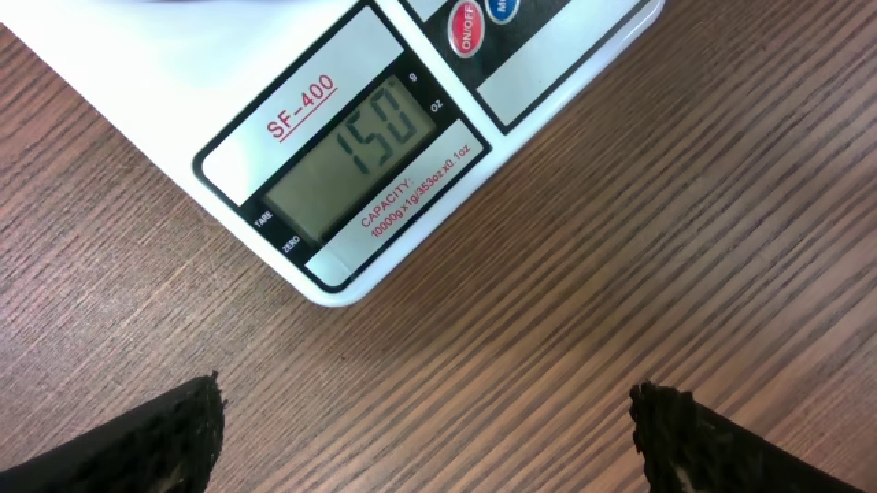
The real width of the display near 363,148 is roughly 0.8 inches.
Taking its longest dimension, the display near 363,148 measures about 2.0 inches.
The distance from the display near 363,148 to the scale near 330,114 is 0.5 inches.
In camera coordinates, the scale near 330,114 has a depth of 4.9 inches.
